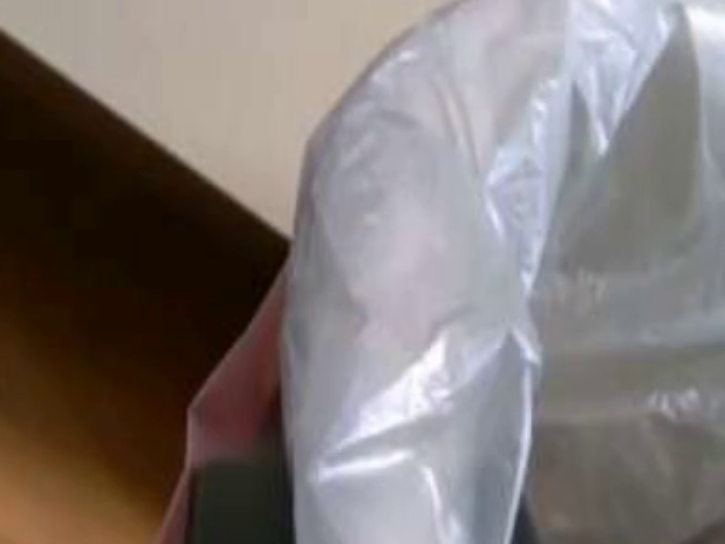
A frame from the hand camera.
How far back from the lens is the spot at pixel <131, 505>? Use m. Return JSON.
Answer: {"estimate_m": 0.485}
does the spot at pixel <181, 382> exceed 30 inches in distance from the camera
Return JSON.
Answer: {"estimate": false}
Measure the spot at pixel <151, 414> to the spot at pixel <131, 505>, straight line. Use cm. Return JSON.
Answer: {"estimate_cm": 5.6}
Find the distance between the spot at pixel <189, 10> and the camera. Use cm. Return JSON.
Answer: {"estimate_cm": 26.9}
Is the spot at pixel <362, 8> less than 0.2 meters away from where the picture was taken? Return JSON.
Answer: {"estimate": false}
